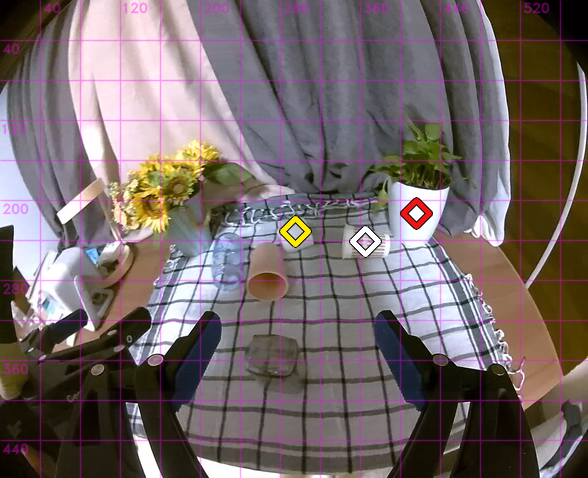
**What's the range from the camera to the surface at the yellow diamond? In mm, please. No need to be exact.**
Roughly 475mm from the viewpoint.

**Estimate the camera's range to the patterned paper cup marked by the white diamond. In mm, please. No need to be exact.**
426mm.

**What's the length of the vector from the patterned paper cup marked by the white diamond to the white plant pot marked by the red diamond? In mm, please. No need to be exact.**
The distance is about 122mm.

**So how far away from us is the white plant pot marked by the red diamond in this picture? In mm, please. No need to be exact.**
407mm.

